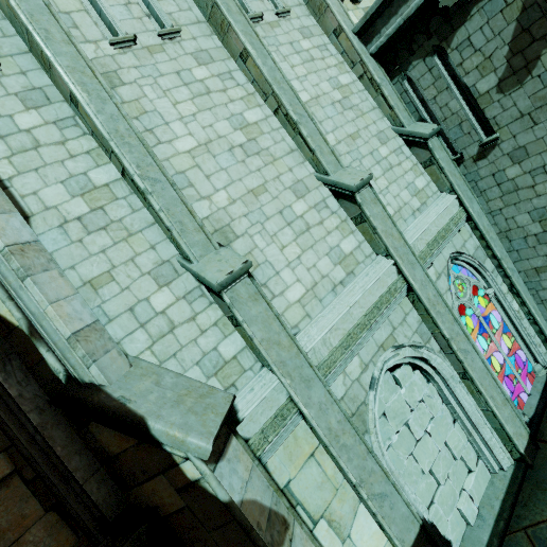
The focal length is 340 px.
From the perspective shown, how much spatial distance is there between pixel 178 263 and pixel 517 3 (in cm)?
799

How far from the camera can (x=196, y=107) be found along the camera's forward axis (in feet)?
20.4

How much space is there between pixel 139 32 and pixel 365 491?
8724 millimetres

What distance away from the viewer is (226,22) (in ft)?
21.2

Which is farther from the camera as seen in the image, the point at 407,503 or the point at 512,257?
the point at 512,257

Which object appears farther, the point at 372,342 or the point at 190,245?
the point at 372,342

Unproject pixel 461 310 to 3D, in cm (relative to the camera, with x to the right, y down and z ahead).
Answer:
(480, 91, 849)

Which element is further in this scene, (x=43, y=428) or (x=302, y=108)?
(x=302, y=108)

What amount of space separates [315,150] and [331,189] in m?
0.87

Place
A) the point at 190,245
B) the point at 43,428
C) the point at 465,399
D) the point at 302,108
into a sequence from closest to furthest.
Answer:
the point at 43,428
the point at 190,245
the point at 302,108
the point at 465,399

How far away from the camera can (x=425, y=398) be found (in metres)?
7.24

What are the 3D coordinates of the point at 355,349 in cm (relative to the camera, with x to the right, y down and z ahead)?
(149, 134, 615)

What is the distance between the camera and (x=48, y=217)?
188 inches

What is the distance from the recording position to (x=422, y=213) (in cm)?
793

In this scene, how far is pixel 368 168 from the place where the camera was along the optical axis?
7.72 m

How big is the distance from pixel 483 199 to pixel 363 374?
5788 millimetres

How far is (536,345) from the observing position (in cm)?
889

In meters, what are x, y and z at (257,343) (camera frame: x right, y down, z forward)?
(-0.22, 1.01, 5.03)

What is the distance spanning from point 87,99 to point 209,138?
6.48ft

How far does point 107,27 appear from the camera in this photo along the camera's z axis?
6.07 meters

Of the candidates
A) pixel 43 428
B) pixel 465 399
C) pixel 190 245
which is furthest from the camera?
pixel 465 399

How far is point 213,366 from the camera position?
518 cm

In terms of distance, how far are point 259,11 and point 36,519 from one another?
9.80 metres
